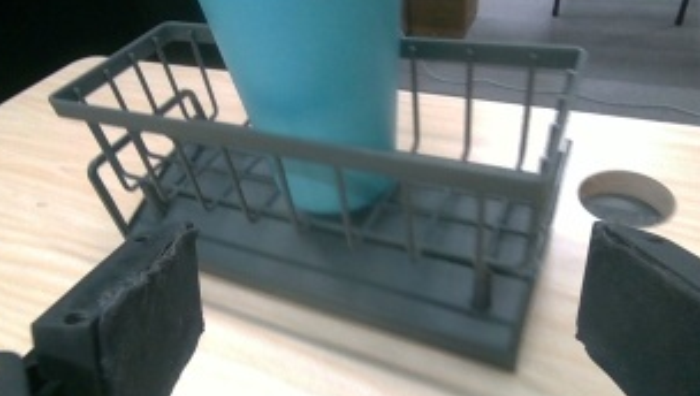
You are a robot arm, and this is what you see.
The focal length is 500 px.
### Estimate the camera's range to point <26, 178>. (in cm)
Approximately 38.2 centimeters.

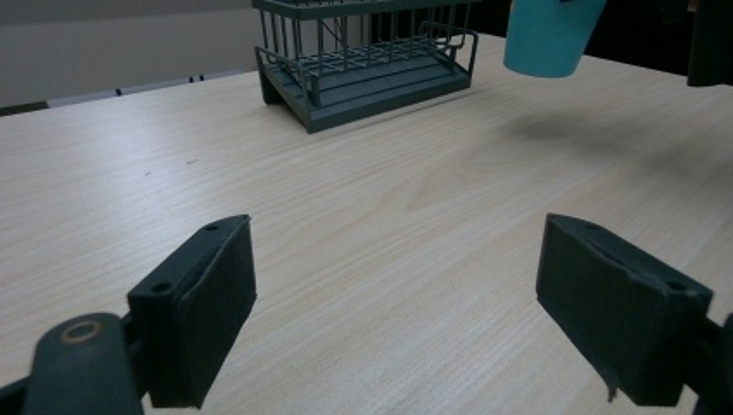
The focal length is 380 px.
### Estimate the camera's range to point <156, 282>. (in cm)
Approximately 6.7 centimeters.

